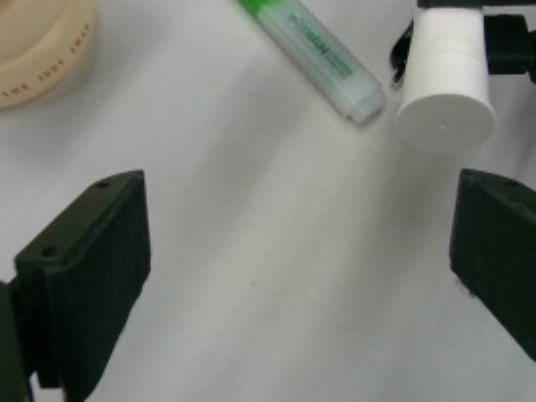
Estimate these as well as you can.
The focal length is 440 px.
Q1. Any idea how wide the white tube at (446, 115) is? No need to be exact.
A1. I'd put it at 1 in.

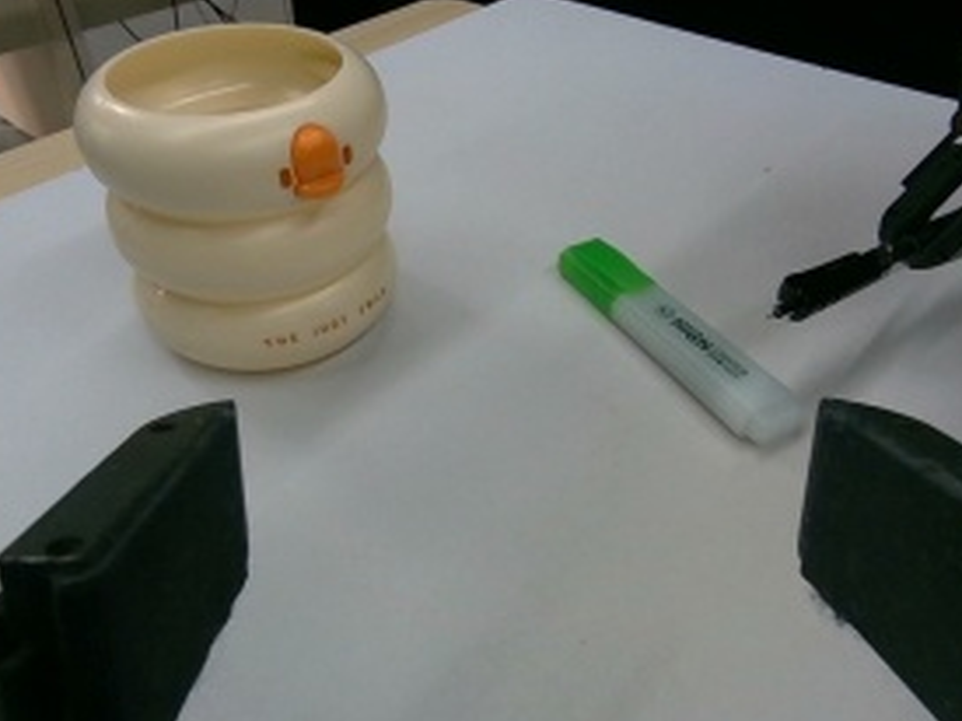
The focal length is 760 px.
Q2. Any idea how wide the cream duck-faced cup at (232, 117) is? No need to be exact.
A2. I'd put it at 4 in.

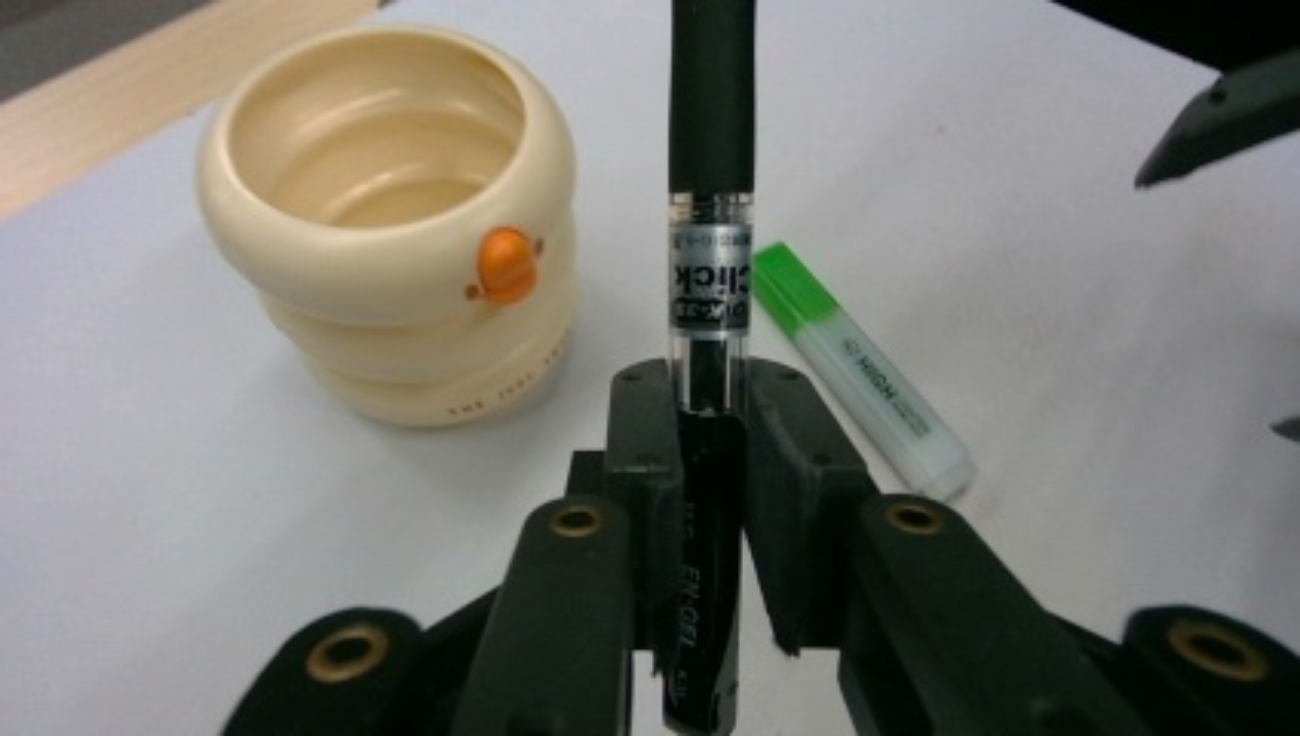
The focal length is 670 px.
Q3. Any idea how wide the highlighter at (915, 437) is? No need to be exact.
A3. I'd put it at 1 in.

